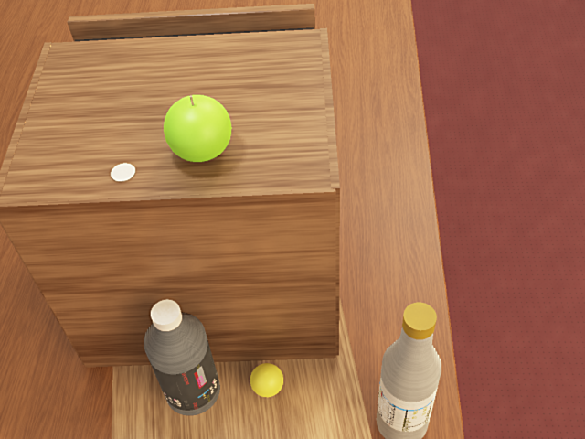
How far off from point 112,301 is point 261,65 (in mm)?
305

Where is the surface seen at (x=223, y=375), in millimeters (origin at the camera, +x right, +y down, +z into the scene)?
(-86, 193, 865)

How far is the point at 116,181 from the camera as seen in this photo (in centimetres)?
65.4

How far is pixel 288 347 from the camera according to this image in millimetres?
852

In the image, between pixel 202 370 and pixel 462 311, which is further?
pixel 462 311

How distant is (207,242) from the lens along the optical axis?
68.8cm

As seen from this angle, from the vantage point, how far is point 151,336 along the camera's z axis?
74.0 centimetres

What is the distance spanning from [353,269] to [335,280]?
0.720ft

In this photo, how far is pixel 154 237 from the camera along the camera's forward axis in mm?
680

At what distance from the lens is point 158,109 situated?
2.354 feet

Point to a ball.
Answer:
[266, 380]

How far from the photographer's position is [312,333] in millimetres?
826

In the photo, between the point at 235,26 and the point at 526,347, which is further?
the point at 526,347

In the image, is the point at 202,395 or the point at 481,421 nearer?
the point at 202,395

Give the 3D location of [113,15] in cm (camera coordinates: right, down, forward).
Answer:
(-21.7, -24.8, 84.7)

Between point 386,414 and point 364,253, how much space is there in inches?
10.64

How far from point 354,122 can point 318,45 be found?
381mm

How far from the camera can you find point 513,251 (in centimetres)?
183.2
